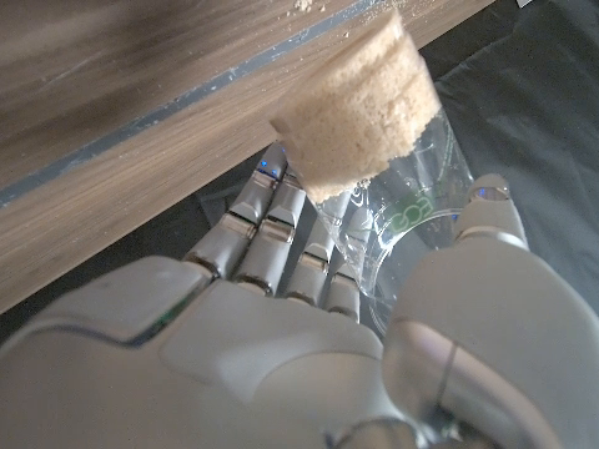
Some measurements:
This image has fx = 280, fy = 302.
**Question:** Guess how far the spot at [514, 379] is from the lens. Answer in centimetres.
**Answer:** about 4.2 cm

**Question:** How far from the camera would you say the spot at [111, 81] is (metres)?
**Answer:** about 0.156 m

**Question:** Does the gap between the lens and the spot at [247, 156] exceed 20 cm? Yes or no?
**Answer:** yes

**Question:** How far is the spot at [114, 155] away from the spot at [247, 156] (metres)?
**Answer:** about 0.274 m

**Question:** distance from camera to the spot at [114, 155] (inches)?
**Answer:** about 8.7 in

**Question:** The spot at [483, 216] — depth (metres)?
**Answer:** about 0.082 m

